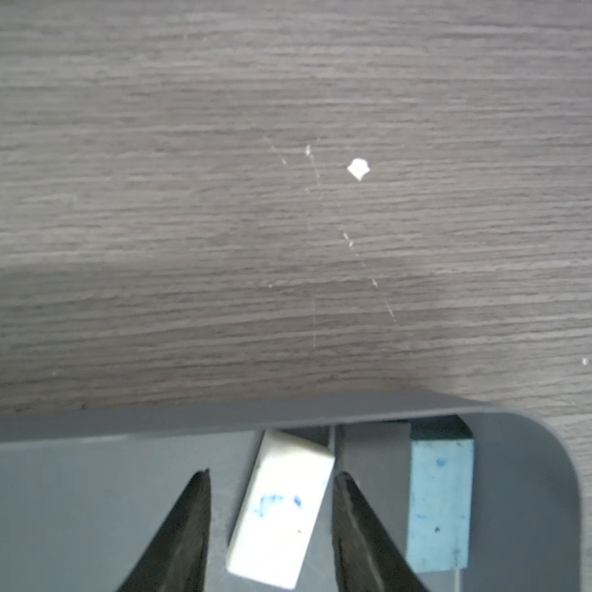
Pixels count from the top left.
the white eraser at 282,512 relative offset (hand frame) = left: 0.0 in, down: 0.7 in, forward: 0.2 in
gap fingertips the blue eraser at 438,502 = 2.4 in
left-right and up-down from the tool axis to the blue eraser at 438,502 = right: 2.1 in, down: 0.9 in
